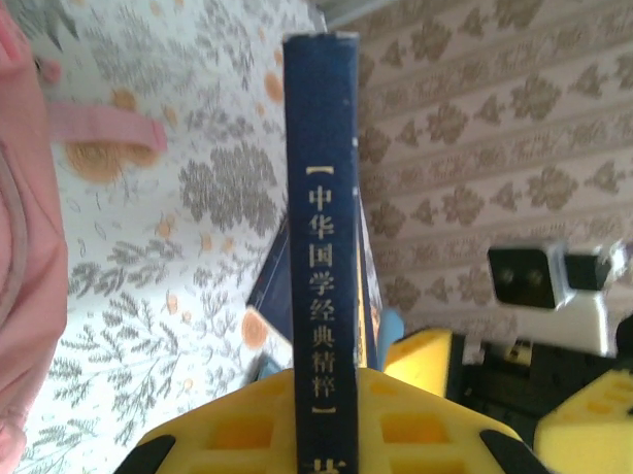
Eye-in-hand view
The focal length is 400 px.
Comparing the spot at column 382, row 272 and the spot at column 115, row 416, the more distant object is the spot at column 382, row 272.
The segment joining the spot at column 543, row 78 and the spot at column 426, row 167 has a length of 21.5 cm.
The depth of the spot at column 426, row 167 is 69.4 cm.
